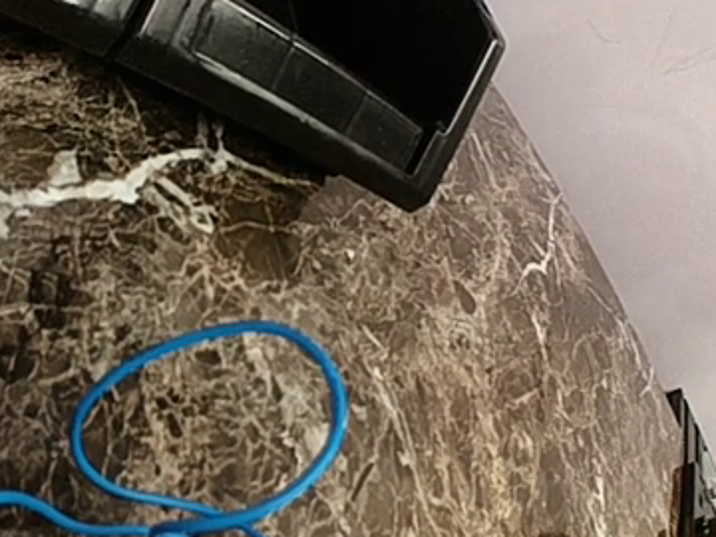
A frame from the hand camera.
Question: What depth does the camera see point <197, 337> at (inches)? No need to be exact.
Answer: About 6 inches.

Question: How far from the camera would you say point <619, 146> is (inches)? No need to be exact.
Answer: About 23 inches.

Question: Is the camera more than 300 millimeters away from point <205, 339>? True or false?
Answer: False.

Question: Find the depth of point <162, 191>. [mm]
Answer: About 175 millimeters.

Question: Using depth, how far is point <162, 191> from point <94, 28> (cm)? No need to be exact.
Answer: About 5 centimeters.

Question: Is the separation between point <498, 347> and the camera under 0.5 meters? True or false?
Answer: True.

